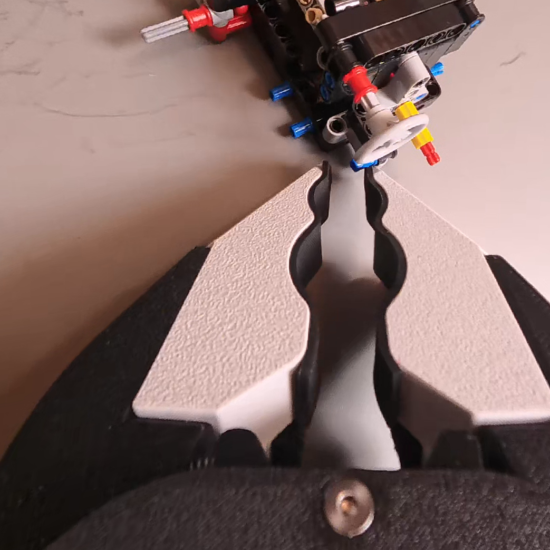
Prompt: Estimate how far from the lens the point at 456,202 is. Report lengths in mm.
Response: 158 millimeters

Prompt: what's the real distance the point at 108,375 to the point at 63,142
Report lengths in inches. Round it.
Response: 4 inches

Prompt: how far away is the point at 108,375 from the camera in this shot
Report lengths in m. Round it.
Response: 0.08 meters

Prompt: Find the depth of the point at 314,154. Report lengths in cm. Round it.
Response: 16 centimeters

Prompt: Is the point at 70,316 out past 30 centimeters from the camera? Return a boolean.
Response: False

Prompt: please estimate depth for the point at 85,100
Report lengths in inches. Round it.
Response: 6 inches

